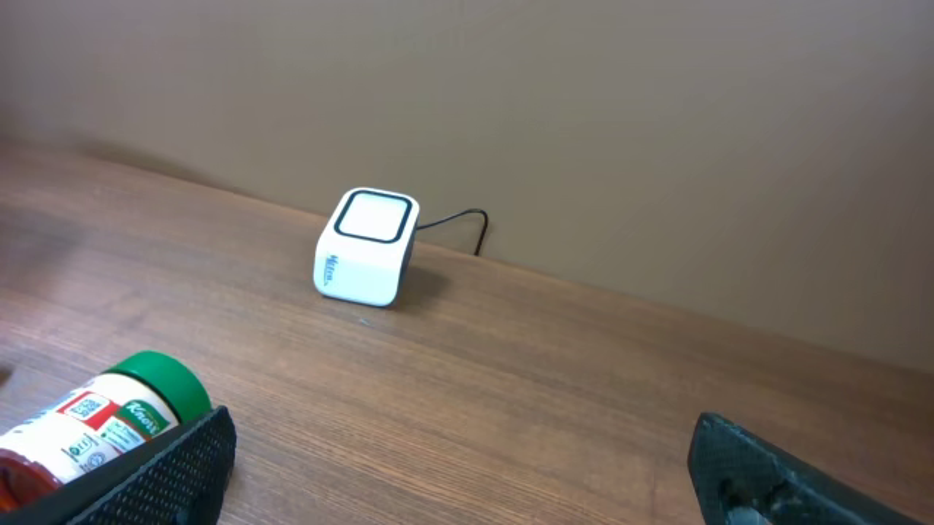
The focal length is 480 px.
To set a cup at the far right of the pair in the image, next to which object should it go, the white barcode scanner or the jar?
the white barcode scanner
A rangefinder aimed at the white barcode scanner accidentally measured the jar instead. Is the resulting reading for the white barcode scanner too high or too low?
too low
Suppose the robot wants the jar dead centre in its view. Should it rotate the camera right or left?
left
